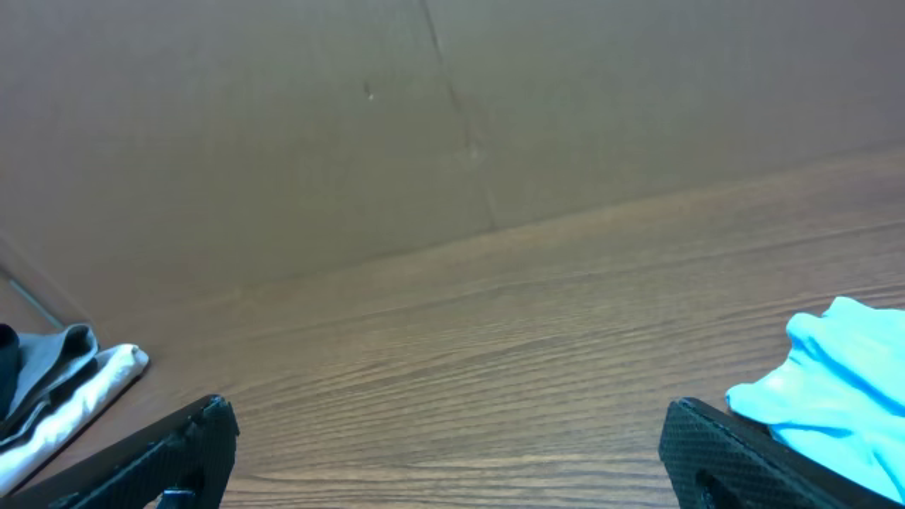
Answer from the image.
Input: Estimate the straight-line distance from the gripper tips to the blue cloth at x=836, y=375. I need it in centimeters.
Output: Approximately 29.3 centimeters
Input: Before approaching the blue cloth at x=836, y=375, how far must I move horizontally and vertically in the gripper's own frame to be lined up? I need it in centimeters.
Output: Right: 23.0 centimeters and down: 10.8 centimeters
